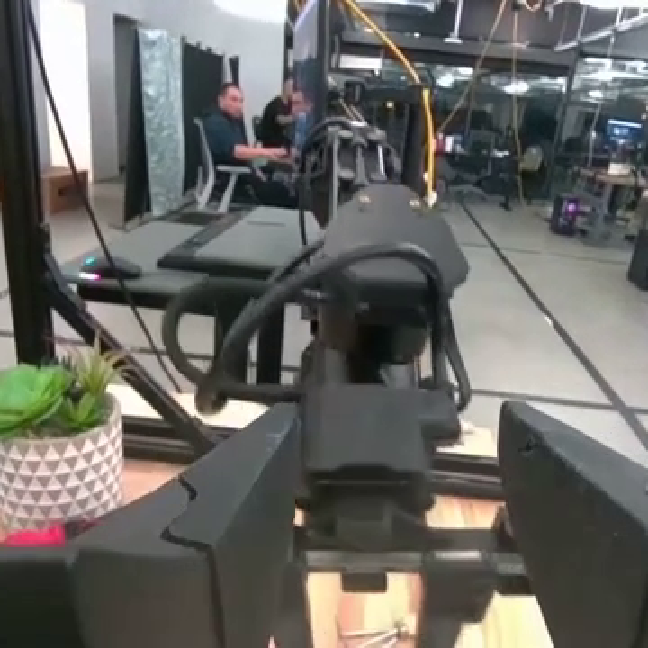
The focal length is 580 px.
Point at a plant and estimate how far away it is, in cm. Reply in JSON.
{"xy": [38, 402], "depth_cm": 57.4}
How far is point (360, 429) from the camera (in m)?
0.237
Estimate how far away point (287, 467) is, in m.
0.087
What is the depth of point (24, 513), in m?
0.582
